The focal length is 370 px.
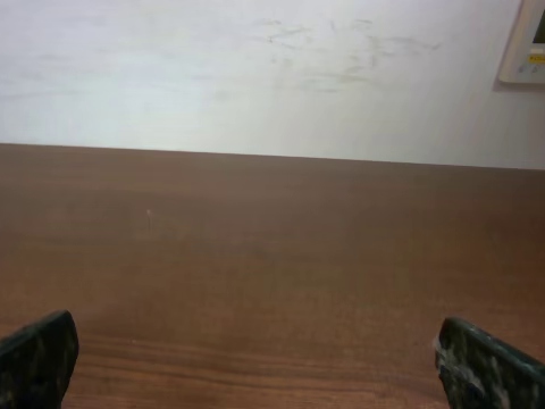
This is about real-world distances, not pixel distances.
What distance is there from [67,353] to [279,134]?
0.543 metres

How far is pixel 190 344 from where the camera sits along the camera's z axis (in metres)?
0.291

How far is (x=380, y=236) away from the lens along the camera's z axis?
0.435 m

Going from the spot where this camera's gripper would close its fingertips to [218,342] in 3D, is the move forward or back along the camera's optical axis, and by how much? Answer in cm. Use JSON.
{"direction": "forward", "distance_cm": 19.9}

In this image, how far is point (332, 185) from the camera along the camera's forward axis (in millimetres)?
539

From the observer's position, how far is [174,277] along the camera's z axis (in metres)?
0.358

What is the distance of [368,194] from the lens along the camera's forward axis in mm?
523

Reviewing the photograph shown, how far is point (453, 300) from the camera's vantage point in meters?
0.349

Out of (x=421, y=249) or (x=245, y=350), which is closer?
(x=245, y=350)

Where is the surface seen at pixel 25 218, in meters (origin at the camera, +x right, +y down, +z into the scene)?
(-0.297, 0.017, 0.431)

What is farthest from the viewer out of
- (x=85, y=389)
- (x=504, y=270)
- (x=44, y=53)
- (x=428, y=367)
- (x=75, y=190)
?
(x=44, y=53)

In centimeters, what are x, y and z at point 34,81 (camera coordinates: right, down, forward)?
(-38.0, -19.7, 57.0)

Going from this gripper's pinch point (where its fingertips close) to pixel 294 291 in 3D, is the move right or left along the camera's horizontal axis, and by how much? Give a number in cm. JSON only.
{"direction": "right", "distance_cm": 2.4}

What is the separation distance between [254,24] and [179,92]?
0.506ft

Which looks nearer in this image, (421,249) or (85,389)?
(85,389)

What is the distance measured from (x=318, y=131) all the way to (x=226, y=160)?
0.157 meters

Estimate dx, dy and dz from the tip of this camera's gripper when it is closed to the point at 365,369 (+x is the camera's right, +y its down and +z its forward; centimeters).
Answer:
(7.3, 9.0, 18.5)

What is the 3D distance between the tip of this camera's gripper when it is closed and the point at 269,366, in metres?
0.203

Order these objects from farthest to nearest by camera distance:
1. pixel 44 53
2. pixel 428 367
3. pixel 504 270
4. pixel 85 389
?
pixel 44 53 > pixel 504 270 > pixel 428 367 > pixel 85 389

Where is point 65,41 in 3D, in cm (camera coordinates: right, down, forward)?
(-31.3, -24.6, 54.1)

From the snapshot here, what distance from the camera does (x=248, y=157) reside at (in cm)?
61.5

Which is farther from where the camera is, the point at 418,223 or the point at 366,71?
the point at 366,71

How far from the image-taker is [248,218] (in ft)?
1.497

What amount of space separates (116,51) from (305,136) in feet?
1.054

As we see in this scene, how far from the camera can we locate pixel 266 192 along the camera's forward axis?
51.3 cm

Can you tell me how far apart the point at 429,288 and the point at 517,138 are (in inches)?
15.17

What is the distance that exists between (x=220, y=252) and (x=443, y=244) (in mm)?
253
